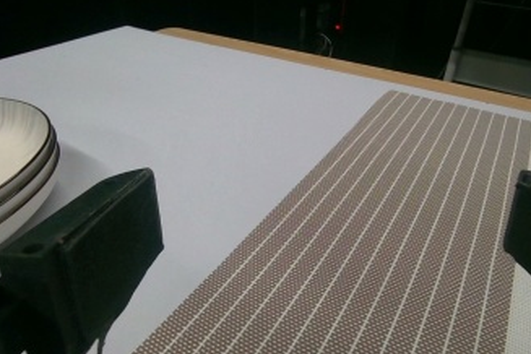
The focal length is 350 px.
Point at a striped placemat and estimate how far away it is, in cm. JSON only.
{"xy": [371, 280], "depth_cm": 19.6}
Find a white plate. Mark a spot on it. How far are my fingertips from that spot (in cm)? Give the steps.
Where the fingertips would meet: at (330, 199), depth ≈ 11.2 cm
White plate: at (5, 224), depth ≈ 19.7 cm
Forward = object depth - fingertip depth = 19.7 - 11.2 = 8.5 cm
Right of the fingertips ≈ -17.6 cm
Down from the fingertips ≈ 2.1 cm
Total distance = √(forward² + right² + down²) = √(8.5² + (-17.6)² + 2.1²) = 19.7 cm
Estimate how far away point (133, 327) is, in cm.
17.4
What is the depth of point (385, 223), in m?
0.23
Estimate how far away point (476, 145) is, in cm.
31.0
